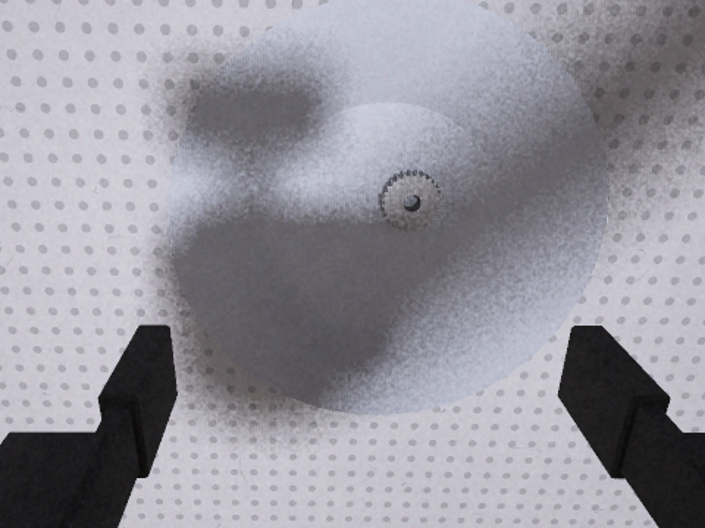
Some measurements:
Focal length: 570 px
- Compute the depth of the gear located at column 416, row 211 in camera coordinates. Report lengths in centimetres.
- Its depth is about 21.6 cm.
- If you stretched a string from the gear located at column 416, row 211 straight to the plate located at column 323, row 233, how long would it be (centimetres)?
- Around 3.7 cm, point to point.
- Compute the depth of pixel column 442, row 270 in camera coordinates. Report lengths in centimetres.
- Close to 23.4 cm.
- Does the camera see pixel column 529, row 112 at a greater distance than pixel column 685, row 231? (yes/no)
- No
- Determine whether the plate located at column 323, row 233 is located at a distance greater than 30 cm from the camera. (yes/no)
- No
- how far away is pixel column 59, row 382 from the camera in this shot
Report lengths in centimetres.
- Looks like 24.5 cm.
